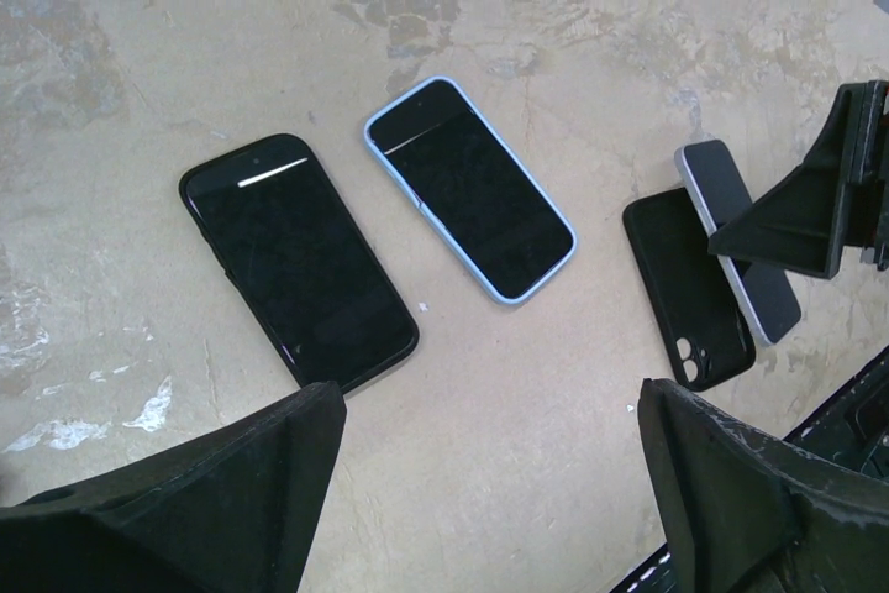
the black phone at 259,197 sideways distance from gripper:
left 14.1 cm
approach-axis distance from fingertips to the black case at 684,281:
20.4 cm
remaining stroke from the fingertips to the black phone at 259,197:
16.6 cm
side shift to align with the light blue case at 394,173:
left 7.1 cm
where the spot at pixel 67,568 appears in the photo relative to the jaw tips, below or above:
below
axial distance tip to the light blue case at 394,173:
20.2 cm
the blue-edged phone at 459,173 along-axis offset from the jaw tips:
21.4 cm
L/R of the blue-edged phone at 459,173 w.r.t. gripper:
left
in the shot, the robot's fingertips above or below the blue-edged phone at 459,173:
below
